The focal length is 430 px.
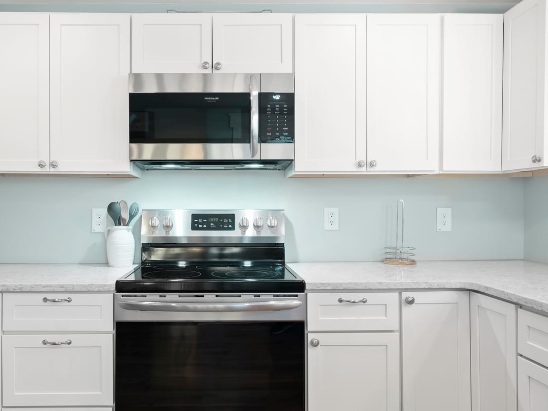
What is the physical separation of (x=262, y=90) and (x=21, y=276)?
1449mm

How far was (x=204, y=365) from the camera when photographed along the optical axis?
178 centimetres

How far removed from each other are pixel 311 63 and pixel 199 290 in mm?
1253

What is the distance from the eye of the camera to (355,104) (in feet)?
7.43

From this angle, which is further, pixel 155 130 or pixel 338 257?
pixel 338 257

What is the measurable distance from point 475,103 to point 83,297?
210 centimetres

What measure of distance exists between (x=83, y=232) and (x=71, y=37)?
1.03m

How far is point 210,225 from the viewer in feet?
7.77

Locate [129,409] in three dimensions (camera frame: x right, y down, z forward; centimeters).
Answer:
(-62, 86, 174)

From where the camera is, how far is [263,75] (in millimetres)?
2148

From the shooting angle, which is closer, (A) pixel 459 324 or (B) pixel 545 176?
(A) pixel 459 324

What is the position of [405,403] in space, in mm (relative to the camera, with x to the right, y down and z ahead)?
(551, 854, 1923)

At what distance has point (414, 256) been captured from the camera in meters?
2.62

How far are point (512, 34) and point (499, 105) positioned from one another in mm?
329

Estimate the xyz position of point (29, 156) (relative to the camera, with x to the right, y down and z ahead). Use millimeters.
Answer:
(-1222, -245, 2042)

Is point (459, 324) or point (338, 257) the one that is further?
point (338, 257)

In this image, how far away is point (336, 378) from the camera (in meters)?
1.89

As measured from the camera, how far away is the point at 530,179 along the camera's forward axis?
2.66 meters

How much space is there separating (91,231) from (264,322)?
3.88 ft

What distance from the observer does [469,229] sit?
8.74ft

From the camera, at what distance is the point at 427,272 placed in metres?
2.20
